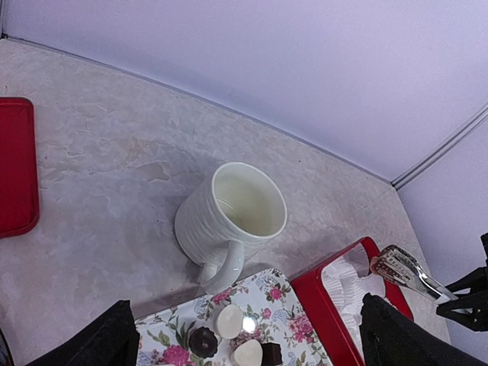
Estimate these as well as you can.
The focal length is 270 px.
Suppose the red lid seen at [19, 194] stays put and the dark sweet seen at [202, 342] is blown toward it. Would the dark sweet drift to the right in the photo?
no
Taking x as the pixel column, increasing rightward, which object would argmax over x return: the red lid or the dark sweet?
the dark sweet
